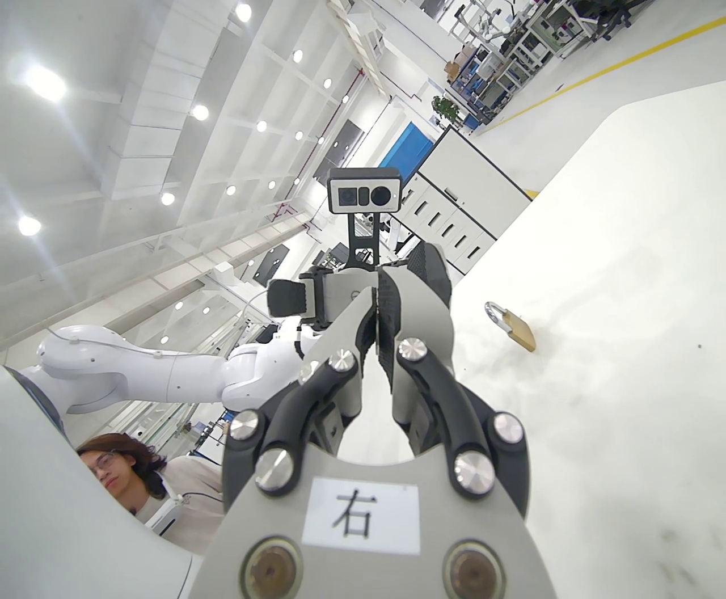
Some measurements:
distance between pixel (130,209) and the brass padlock seen at (512,328): 4.58 meters
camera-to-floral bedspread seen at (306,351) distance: No floral bedspread in this image
